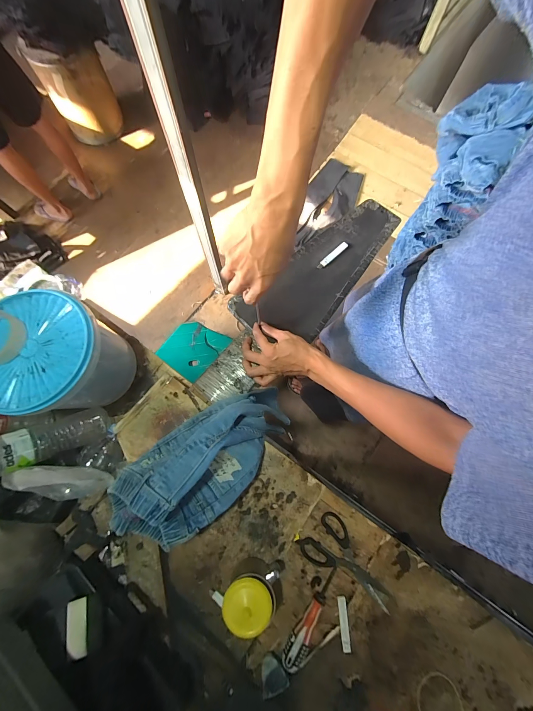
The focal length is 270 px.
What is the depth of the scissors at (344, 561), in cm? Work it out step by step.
Edges: (323, 513), (388, 614)
True size parallel to the image plane ≈ 23.3 cm
Size in pixels = √((388 − 323)² + (614 − 513)²) = 120 px
Distance from the camera = focal length × true size ÷ size in pixels = 270 × 23.3 ÷ 120 = 52.4 cm
